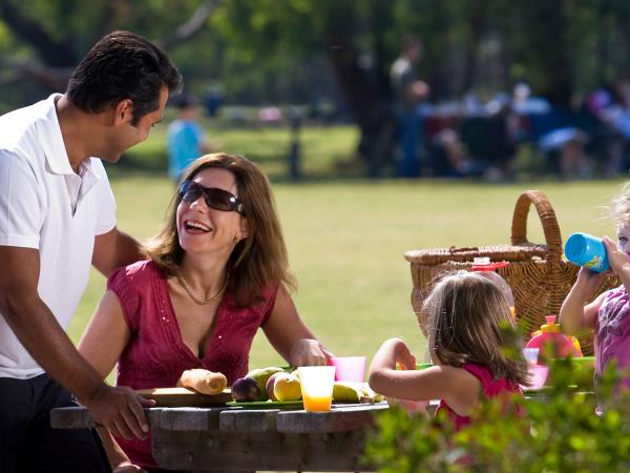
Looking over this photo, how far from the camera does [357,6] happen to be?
207 ft

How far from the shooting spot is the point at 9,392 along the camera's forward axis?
8281 millimetres

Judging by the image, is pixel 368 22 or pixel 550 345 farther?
pixel 368 22

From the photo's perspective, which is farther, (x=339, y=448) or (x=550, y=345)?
(x=339, y=448)

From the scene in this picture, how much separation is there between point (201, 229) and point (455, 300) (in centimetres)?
155

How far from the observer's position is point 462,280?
24.8 feet

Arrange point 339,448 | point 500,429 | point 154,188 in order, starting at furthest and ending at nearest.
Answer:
point 154,188 → point 339,448 → point 500,429

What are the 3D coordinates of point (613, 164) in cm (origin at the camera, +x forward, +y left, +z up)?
(5330, -531, 128)

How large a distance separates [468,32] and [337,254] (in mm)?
36088

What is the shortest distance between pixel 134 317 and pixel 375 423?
1.65 meters

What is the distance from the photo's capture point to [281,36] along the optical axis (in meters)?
64.9

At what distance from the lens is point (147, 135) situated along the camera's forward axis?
8293mm

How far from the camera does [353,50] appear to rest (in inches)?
2547

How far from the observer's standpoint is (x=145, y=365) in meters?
8.83

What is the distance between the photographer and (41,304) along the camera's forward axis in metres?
7.53

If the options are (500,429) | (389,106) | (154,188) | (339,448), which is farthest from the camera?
(389,106)

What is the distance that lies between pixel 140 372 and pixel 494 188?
132 feet

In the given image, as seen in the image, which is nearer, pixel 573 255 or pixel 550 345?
pixel 550 345

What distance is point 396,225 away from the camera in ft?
118

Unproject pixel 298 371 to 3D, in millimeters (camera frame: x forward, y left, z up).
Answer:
(7762, 42, -349)

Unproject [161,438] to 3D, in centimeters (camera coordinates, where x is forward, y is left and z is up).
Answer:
(776, 40, -52)

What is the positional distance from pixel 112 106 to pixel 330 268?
20.3 meters

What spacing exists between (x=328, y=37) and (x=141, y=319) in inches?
2196
